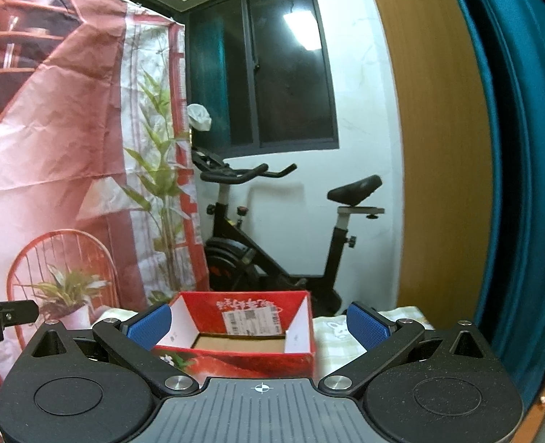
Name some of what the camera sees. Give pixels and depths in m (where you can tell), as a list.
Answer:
- wooden panel [438, 168]: 0.670 m
- teal curtain [518, 168]

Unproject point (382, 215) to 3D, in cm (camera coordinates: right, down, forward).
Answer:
(57.4, -3.6, 133.5)

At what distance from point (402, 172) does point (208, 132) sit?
4.580ft

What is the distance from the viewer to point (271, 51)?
1524 millimetres

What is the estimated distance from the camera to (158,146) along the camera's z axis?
3.285ft

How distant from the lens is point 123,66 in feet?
2.57

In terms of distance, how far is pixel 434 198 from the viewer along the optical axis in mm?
691

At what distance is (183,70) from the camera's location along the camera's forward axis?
111.0 cm

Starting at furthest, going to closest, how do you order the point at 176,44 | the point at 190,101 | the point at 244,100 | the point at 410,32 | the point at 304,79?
1. the point at 190,101
2. the point at 244,100
3. the point at 304,79
4. the point at 176,44
5. the point at 410,32

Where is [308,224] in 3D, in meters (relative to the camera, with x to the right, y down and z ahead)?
(0.200, 0.015, 1.486)

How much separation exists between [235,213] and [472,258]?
1093 mm

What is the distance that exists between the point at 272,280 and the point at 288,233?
0.33 m

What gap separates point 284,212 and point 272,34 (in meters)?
1.21

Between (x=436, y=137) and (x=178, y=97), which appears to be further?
(x=178, y=97)

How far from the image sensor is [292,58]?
1488 millimetres

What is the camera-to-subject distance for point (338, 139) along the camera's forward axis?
55.07 inches

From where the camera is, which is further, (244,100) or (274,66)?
(244,100)

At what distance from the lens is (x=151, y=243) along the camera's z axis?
979mm
